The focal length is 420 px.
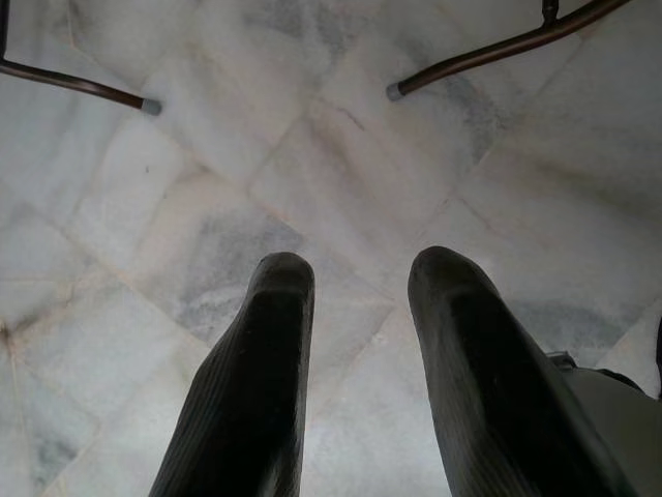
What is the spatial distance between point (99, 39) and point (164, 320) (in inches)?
21.21

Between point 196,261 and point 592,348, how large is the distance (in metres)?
0.632

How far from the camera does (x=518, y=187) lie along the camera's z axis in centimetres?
63.9

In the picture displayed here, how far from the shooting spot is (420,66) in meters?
0.672

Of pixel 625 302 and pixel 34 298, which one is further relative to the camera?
pixel 34 298

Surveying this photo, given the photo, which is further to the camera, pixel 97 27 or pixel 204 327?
pixel 97 27

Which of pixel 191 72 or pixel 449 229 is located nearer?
pixel 449 229

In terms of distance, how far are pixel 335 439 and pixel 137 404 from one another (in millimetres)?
349

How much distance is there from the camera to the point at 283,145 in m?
0.699

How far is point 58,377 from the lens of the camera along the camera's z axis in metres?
0.750

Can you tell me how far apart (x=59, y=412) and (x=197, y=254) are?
0.385m

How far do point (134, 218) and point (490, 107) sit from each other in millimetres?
622

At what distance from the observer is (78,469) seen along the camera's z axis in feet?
2.416

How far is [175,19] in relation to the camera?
0.752 metres

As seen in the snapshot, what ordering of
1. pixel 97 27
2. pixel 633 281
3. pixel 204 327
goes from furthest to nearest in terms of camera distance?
1. pixel 97 27
2. pixel 204 327
3. pixel 633 281

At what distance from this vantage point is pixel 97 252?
749 millimetres

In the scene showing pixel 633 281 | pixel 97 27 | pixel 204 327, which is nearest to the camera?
pixel 633 281

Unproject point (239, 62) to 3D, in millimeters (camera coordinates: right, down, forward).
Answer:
(-164, -317, 722)

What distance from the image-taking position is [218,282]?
704 millimetres

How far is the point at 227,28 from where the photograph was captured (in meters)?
0.731

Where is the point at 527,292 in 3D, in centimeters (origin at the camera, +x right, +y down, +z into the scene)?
(28.8, 6.8, 62.9)

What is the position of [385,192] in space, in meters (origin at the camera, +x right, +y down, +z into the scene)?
(0.080, -0.087, 0.669)

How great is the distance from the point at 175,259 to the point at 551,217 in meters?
0.608
